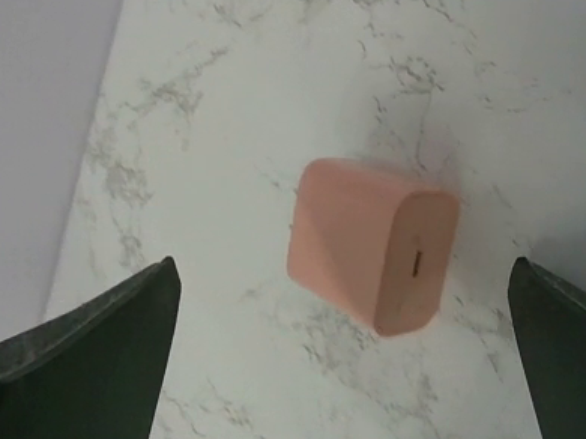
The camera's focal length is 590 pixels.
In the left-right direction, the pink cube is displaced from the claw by 0.8 cm right.
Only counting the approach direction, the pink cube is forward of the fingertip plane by 1.3 cm.
